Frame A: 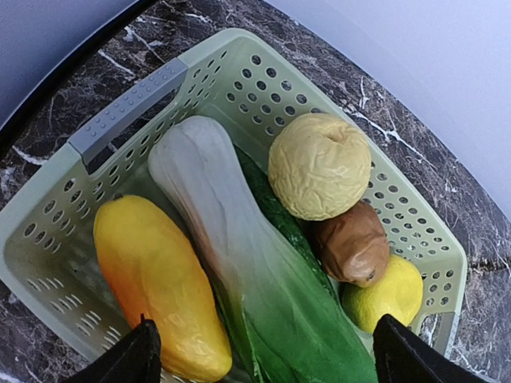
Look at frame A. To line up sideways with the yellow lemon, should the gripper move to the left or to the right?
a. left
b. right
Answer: b. right
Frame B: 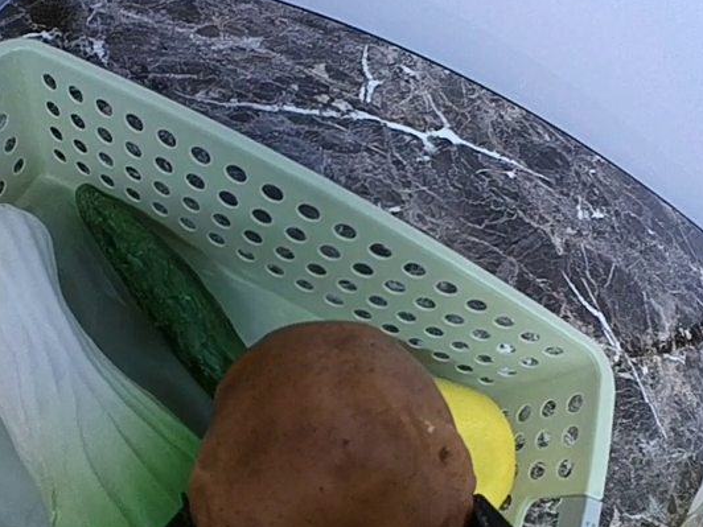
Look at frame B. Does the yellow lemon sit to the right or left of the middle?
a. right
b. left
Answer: a. right
